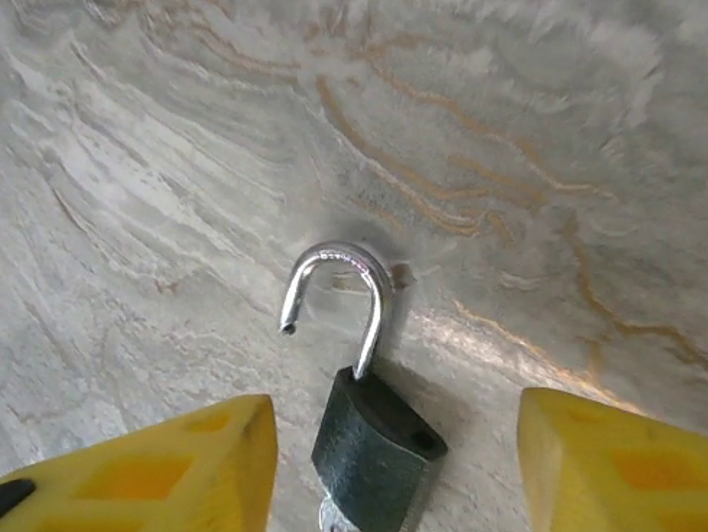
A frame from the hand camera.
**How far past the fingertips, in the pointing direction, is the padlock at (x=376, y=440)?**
Estimated 2.1 cm.

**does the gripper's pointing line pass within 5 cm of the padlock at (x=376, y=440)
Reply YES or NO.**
YES

